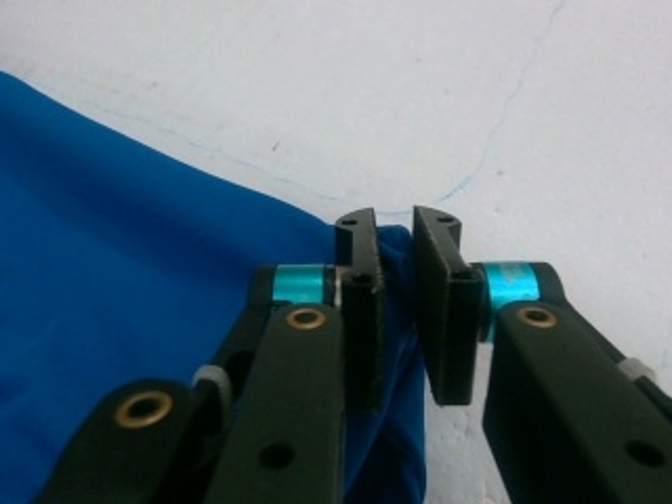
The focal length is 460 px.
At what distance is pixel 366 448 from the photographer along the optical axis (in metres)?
0.101

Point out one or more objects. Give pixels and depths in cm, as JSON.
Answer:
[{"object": "cloth", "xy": [59, 229], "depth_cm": 17.2}]

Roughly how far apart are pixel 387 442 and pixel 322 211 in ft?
0.283

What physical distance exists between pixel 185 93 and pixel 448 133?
0.119 m

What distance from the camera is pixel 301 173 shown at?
175 millimetres

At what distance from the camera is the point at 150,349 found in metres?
0.133

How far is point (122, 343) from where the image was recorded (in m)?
0.140

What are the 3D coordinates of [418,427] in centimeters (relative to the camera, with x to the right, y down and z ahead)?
(1.9, 4.1, 10.6)

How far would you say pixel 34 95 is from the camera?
0.202 meters

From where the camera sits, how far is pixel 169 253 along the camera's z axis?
157mm

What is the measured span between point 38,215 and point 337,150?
0.384 ft

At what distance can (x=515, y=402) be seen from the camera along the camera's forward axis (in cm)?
6.5

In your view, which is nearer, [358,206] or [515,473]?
[515,473]

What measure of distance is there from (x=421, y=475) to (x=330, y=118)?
0.137 m

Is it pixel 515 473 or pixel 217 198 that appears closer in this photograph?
pixel 515 473

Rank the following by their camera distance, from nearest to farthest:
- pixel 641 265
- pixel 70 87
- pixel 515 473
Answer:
pixel 515 473 < pixel 641 265 < pixel 70 87

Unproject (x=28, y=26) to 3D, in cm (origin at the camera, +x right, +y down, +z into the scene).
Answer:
(-16.9, -12.4, 25.4)

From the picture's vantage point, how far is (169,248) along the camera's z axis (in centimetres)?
15.7
